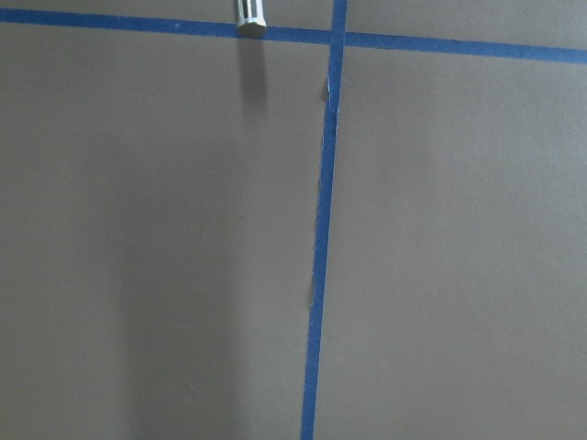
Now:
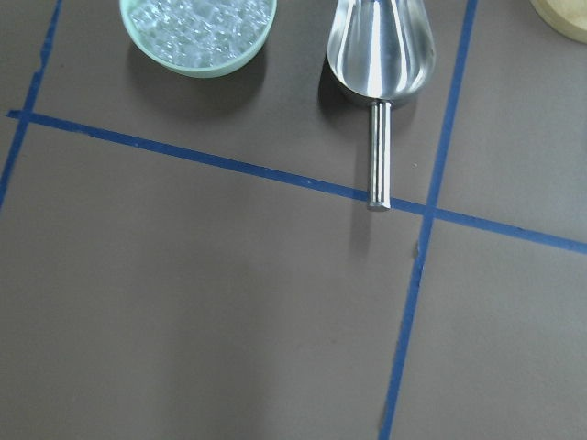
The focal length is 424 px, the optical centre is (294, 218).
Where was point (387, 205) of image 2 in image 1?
[261, 22]
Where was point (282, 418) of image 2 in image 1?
[196, 315]
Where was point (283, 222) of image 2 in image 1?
[154, 83]
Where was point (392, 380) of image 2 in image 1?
[317, 252]
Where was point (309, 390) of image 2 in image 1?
[222, 278]
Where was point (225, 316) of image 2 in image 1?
[106, 211]
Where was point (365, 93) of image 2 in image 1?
out of view
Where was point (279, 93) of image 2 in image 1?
out of view
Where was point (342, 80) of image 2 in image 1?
out of view
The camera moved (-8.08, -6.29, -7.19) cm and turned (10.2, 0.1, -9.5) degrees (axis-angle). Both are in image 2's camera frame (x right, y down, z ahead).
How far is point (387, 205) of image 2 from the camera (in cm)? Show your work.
In image 1: (261, 22)
Lens distortion: small
With the camera's turn undone = (261, 22) rotated by (-10.2, -0.1, 9.5) degrees = (287, 105)
Disparity in x = 287 - 387 = -100 px
Pixels from centre = 287 - 294 = -7 px
Depth = (focal length * move right - pixels from centre * move ahead) / disparity = (424 * (-8.08) - (-7) * (-7.19)) / (-100) = (-3425.92 - 50.33) / (-100) = -3476.25 / (-100) = 34.8 cm
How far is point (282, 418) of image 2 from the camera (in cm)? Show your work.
In image 1: (196, 315)
Lens distortion: small
With the camera's turn undone = (196, 315) rotated by (-10.2, -0.1, 9.5) degrees = (168, 379)
Disparity in x = 168 - 282 = -114 px
Pixels from centre = 168 - 294 = -126 px
Depth = (focal length * move right - pixels from centre * move ahead) / disparity = (424 * (-8.08) - (-126) * (-7.19)) / (-114) = (-3425.92 - 905.94) / (-114) = -4331.86 / (-114) = 38.0 cm
